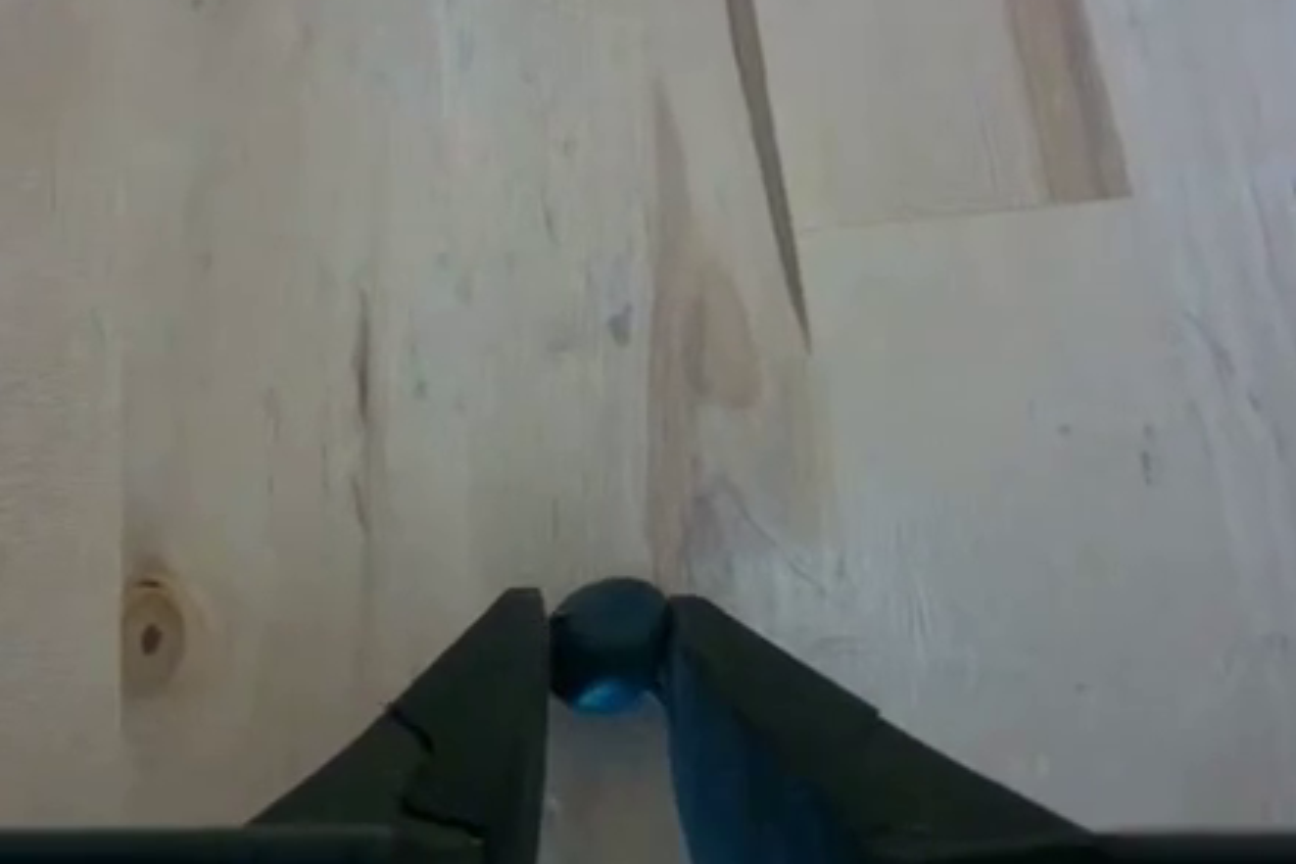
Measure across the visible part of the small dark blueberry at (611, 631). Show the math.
Physical size ≈ 1.5 cm
Edge pixels: (611, 580), (611, 712)
Size in pixels = 712 − 580 = 132 px
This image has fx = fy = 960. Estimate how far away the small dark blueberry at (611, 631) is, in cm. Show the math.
Distance from the camera = focal length × physical size / size in pixels = 960 × 1.5 / 132 = 10.9 cm
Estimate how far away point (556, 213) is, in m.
0.123
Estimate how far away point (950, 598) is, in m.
0.109
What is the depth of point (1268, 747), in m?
0.104
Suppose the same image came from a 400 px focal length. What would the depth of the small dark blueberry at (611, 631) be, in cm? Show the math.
Distance from the camera = focal length × physical size / size in pixels = 400 × 1.5 / 132 = 4.5 cm
